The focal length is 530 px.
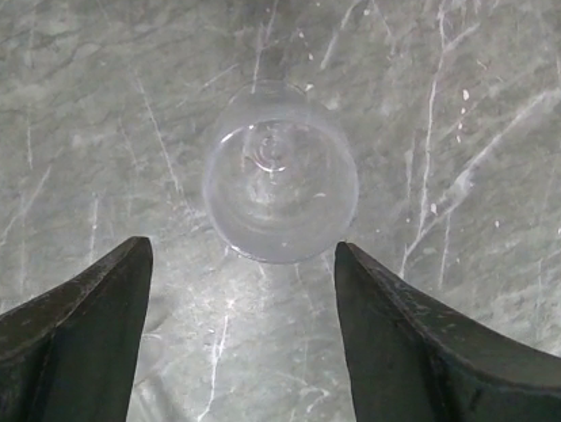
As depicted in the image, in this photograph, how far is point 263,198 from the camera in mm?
206

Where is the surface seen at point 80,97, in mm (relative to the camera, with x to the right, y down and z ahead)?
(-139, -79, 357)

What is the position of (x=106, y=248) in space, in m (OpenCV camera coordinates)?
(-0.129, 0.028, 0.388)

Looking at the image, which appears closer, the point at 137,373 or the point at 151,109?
the point at 151,109

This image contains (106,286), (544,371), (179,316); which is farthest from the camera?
(179,316)

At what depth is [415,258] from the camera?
0.402m

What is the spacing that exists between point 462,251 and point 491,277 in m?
0.031

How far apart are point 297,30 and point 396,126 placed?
0.314ft

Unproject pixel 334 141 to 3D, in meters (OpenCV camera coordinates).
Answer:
(0.020, -0.026, 0.197)

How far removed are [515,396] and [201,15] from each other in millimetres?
334

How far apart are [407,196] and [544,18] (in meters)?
0.149

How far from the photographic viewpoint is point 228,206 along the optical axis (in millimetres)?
203

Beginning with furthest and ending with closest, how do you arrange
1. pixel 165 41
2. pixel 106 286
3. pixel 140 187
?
pixel 140 187 → pixel 165 41 → pixel 106 286

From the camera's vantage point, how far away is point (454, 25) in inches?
14.04

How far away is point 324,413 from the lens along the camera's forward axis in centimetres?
43.5

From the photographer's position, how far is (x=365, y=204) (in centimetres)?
38.8

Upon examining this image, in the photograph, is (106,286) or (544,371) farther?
(106,286)

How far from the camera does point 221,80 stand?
35.9 centimetres

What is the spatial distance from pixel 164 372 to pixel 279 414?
0.098m

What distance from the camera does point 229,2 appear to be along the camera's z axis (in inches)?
13.56

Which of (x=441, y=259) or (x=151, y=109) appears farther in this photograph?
(x=441, y=259)

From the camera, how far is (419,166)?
1.255 feet

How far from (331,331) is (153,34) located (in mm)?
254
